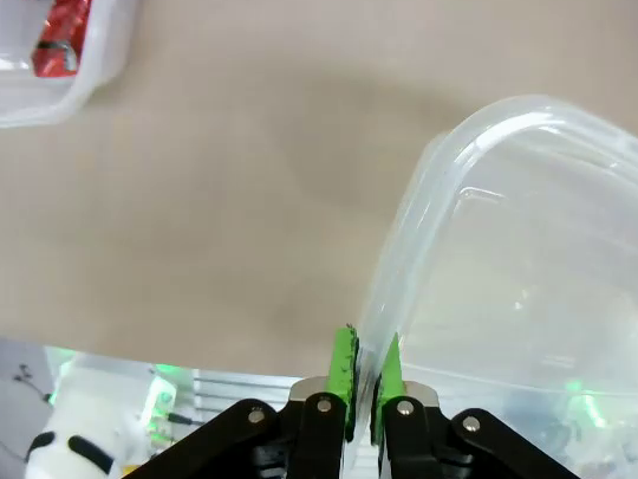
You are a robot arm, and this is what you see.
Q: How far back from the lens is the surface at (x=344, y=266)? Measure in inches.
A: 14.0in
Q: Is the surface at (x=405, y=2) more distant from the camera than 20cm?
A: yes
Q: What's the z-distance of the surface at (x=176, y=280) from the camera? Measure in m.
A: 0.356m
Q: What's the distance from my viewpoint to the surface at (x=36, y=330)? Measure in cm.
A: 37.3cm
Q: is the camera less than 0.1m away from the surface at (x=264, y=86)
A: no
